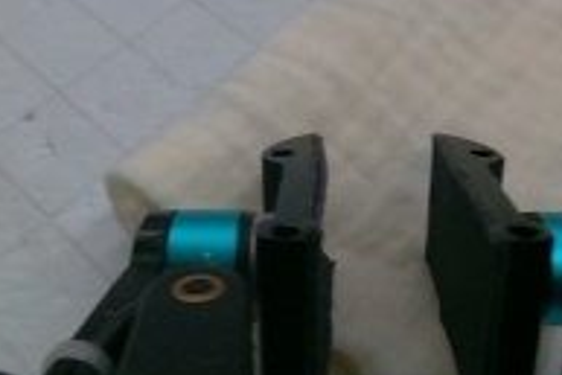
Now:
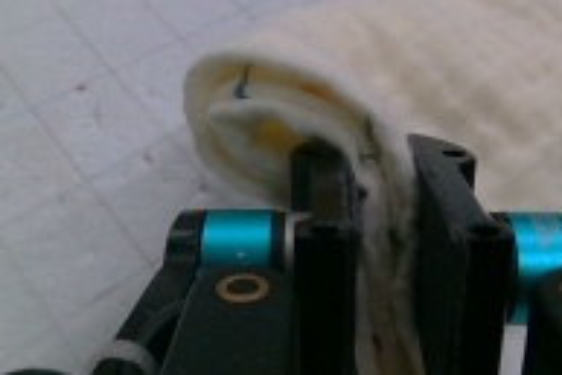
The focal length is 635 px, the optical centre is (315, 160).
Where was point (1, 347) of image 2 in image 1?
out of view
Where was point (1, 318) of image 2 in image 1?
out of view
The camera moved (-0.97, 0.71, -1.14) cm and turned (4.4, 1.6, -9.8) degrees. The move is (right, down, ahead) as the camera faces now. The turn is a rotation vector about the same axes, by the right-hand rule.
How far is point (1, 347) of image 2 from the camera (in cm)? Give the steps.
In image 1: out of view, so can't triangulate
Depth ≈ 11.1 cm
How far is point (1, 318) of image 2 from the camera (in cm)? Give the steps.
In image 1: out of view, so can't triangulate
Depth ≈ 11.4 cm
